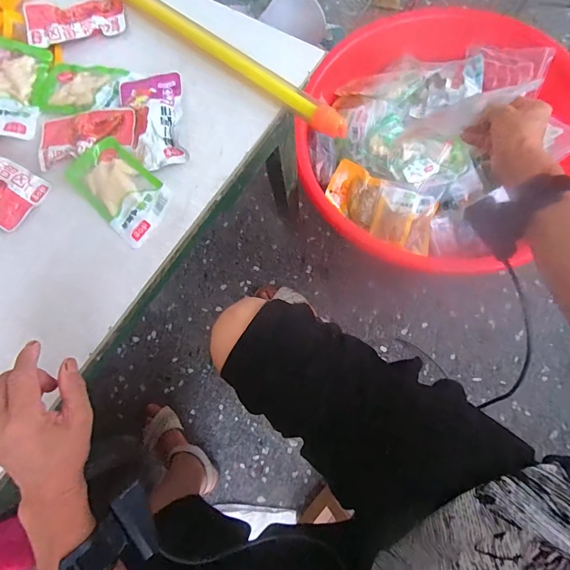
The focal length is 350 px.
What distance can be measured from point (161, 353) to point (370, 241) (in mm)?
560

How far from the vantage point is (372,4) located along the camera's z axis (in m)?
1.02

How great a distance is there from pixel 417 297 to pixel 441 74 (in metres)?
0.54

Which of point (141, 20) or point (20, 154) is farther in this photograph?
point (141, 20)

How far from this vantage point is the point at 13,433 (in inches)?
11.32

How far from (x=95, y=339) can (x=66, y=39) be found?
0.43 metres

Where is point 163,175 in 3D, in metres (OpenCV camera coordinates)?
(-0.150, -0.136, 0.438)

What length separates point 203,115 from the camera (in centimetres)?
45.6

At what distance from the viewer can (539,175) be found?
35.9 cm

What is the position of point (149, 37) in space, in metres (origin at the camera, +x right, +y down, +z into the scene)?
(-0.193, -0.355, 0.503)

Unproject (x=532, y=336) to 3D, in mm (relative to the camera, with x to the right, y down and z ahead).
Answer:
(553, 114, 789)

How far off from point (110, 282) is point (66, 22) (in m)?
0.40

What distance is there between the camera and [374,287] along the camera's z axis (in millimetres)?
864

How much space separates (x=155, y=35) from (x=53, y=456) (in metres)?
0.54

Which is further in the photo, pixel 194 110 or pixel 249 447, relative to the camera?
pixel 249 447

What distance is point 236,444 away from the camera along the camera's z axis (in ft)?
2.64

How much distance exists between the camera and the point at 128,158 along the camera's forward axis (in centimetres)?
44.2

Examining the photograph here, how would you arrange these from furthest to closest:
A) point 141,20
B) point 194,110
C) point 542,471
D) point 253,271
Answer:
point 253,271 → point 141,20 → point 194,110 → point 542,471

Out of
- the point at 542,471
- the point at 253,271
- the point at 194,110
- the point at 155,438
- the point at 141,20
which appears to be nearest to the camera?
the point at 542,471

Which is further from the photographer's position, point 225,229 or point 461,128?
point 225,229

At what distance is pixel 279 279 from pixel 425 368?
1.300 feet

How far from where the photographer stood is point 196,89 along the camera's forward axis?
46.8cm

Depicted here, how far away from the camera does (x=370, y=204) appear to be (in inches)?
31.10
